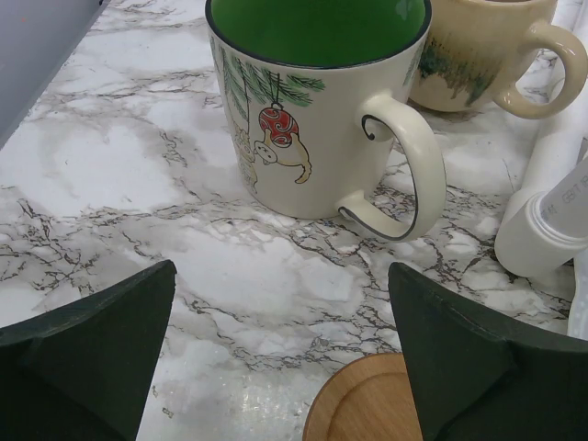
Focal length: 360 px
[request] If this photo were printed and then turned round through a full circle, which side would the beige mug located at (477, 56) be on, right or left?
A. left B. right
[reply] B
[request] Which way in the image should the green-lined mug located at (311, 119) be dragged so it ends up nearer the beige mug located at (477, 56), left or right?
A. right B. left
[reply] A
